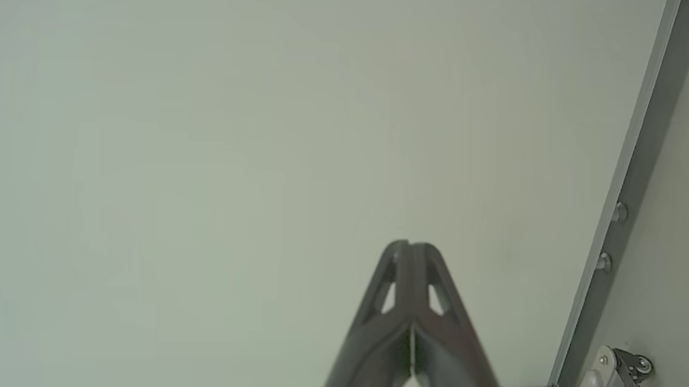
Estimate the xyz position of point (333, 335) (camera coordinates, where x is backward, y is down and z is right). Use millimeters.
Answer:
(-805, 254, -18)

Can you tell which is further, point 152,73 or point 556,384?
point 556,384

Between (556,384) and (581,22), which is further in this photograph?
(556,384)

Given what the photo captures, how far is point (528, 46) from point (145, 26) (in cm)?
48.1

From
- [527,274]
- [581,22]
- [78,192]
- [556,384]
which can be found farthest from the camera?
[556,384]

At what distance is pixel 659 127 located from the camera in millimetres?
666

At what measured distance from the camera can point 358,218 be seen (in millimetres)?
708

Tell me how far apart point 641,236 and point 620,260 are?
0.074 m

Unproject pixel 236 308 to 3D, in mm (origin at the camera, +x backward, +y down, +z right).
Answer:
(-772, 193, -177)

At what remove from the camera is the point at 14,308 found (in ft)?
2.469

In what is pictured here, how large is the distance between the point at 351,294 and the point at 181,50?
443 millimetres

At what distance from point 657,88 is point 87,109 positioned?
2.703 ft

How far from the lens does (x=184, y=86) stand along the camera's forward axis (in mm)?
613

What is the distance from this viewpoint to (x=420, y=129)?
2.118 feet

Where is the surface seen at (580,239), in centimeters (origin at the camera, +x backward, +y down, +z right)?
(-72.6, 7.8, 39.7)

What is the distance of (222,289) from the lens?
2.469 ft

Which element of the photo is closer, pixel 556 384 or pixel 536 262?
pixel 536 262

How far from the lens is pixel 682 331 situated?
604mm

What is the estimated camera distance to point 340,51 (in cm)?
60.1

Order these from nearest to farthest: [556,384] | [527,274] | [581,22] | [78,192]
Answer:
[581,22] < [78,192] < [527,274] < [556,384]

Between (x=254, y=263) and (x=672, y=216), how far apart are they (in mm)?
650

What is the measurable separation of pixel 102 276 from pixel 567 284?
2.522ft

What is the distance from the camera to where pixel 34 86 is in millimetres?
603
